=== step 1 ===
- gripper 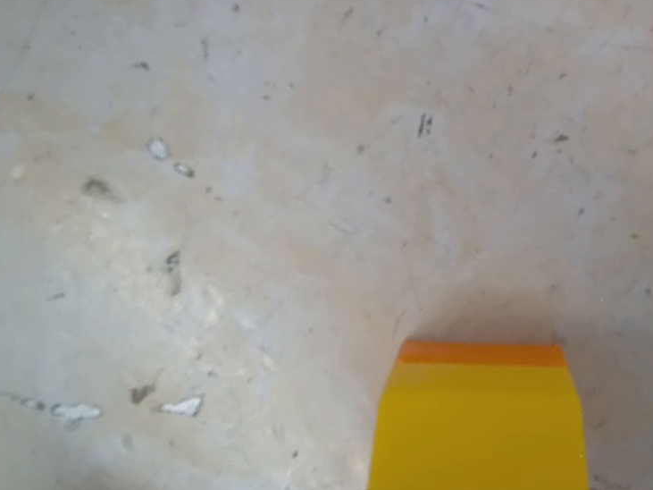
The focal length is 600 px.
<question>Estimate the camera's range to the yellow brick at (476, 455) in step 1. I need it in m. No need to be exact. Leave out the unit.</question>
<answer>0.09</answer>
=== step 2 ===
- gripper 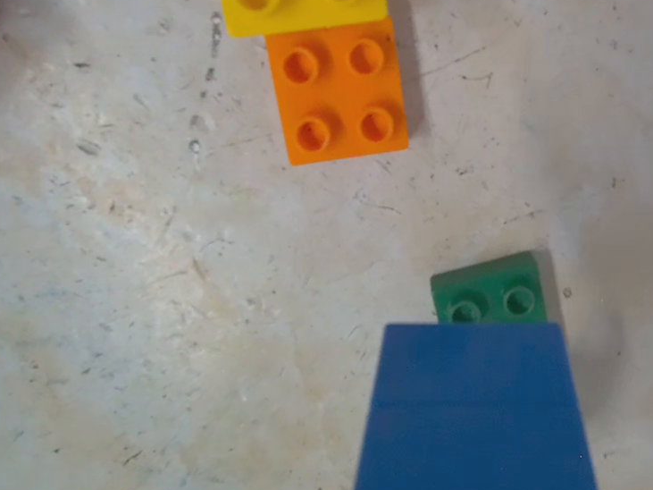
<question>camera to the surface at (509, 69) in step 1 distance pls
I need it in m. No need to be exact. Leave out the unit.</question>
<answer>0.10</answer>
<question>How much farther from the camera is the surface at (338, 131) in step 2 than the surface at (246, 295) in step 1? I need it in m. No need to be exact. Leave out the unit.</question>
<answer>0.03</answer>
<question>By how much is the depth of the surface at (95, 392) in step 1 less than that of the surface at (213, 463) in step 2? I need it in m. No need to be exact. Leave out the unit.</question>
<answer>0.08</answer>
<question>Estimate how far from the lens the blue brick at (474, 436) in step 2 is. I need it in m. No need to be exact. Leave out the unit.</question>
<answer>0.09</answer>
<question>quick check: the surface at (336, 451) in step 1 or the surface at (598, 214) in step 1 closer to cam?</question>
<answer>surface at (598, 214) in step 1</answer>
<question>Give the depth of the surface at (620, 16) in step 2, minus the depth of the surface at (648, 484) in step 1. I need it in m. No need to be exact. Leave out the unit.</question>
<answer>0.04</answer>
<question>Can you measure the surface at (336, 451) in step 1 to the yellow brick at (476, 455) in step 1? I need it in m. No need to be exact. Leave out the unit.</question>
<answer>0.04</answer>
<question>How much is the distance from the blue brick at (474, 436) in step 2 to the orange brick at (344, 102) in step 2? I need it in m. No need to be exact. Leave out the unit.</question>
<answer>0.09</answer>
